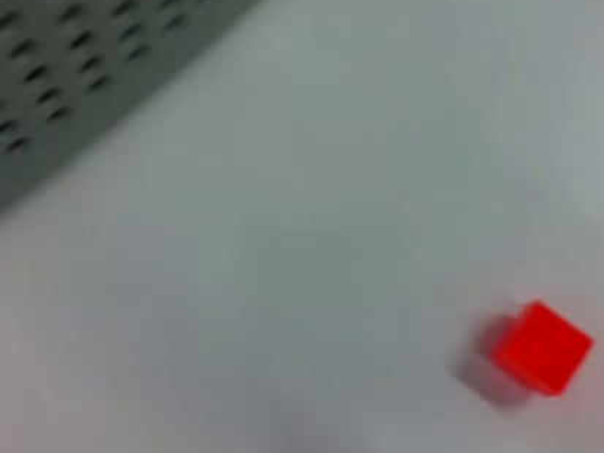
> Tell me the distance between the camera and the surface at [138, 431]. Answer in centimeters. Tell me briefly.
Depth: 20.3 centimetres.
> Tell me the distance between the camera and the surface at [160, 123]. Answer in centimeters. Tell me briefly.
Depth: 22.0 centimetres.
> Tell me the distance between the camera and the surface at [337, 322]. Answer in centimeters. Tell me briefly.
Depth: 21.3 centimetres.
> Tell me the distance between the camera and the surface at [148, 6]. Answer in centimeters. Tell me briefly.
Depth: 16.8 centimetres.
